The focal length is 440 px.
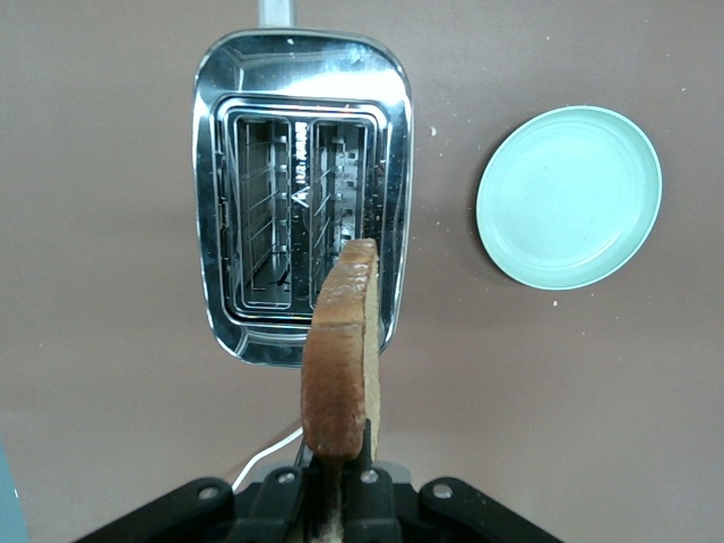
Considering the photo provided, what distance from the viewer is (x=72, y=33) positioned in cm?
43.6

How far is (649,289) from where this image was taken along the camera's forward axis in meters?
0.526

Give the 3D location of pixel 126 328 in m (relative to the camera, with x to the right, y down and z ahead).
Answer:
(-0.297, 0.065, 0.540)

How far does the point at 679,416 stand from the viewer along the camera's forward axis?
585 millimetres

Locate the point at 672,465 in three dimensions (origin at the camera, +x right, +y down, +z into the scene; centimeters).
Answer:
(43.3, 26.7, 61.3)

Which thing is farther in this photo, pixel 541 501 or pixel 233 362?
pixel 541 501

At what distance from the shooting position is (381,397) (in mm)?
574

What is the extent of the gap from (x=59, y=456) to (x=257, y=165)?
55.5 cm

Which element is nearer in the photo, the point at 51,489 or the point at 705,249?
the point at 705,249

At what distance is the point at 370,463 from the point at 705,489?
0.740 metres

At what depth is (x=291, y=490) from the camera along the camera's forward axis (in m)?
0.112

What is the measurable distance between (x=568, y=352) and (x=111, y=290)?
0.570 meters

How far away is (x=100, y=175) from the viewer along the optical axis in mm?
480

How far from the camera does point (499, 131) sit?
467 mm

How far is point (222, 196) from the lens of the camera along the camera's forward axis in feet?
0.999

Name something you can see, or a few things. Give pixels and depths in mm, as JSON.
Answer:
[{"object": "bread slice", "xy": [339, 358], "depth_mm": 117}, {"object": "toaster", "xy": [216, 225], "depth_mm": 309}]

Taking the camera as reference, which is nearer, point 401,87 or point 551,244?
point 401,87

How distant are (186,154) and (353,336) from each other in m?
0.428
